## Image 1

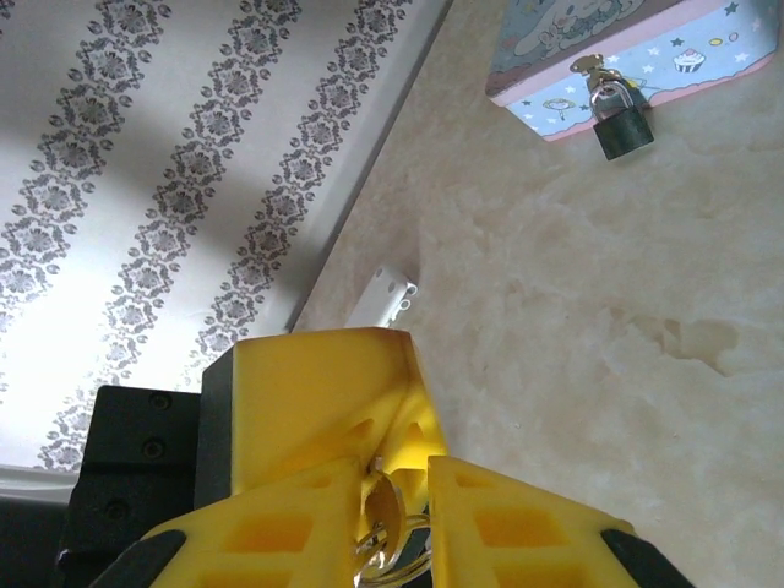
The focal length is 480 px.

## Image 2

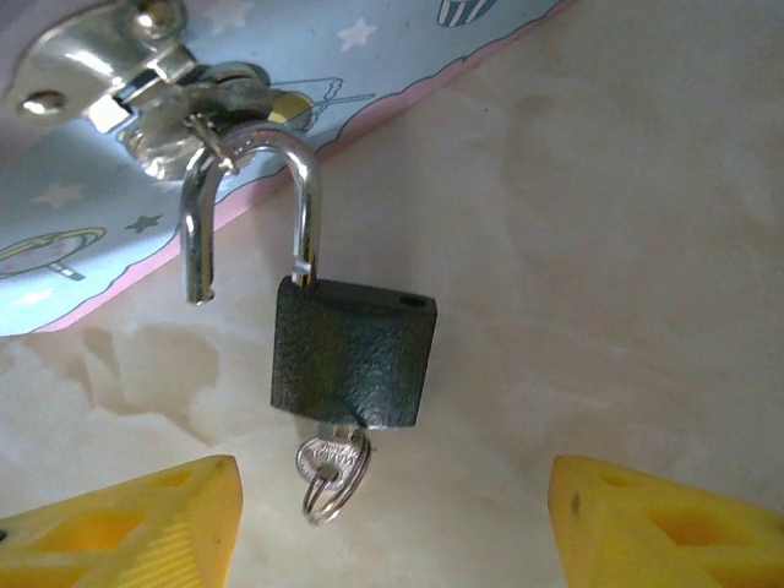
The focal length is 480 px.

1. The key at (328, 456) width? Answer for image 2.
0.015 meters
